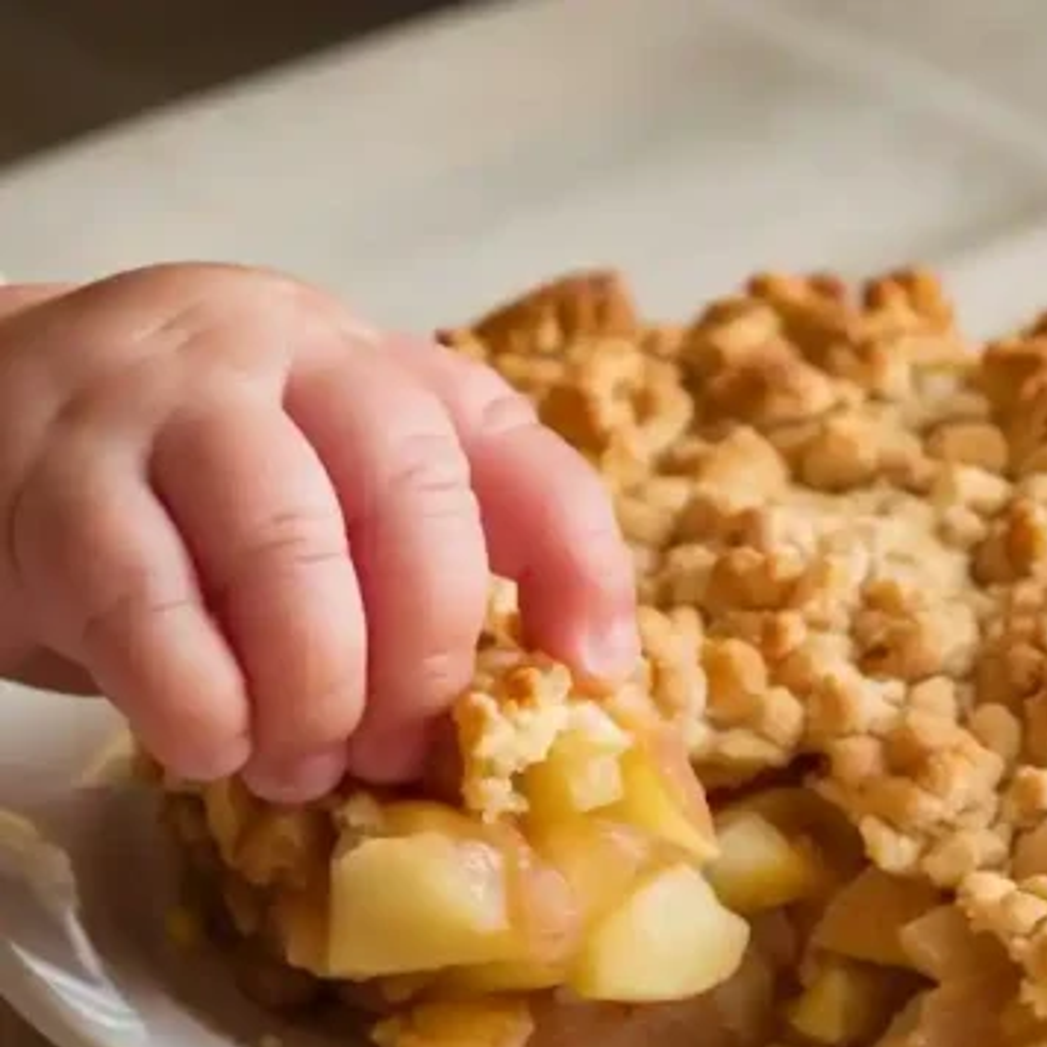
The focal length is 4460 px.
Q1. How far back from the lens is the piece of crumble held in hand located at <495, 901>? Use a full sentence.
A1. From where the picture was taken, the piece of crumble held in hand located at <495, 901> is about 453 millimetres away.

